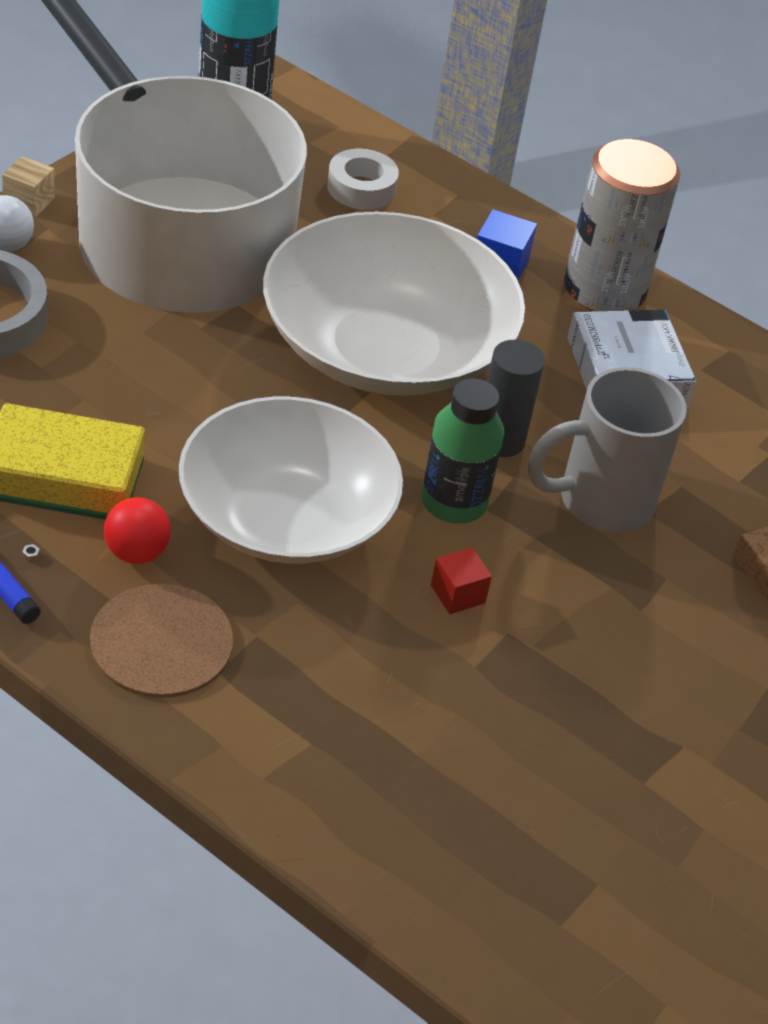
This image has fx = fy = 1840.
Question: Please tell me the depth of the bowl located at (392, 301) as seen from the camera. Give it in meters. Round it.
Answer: The depth is 1.4 metres.

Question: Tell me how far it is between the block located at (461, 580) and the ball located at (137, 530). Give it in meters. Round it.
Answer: 0.2 metres

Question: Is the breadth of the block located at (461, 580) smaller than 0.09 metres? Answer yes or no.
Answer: Yes

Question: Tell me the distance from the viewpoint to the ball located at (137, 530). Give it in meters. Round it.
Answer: It's roughly 1.2 metres from the lens.

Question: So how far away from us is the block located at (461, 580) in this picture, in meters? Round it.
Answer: I'd estimate 1.2 metres.

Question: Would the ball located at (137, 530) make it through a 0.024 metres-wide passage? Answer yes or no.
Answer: No

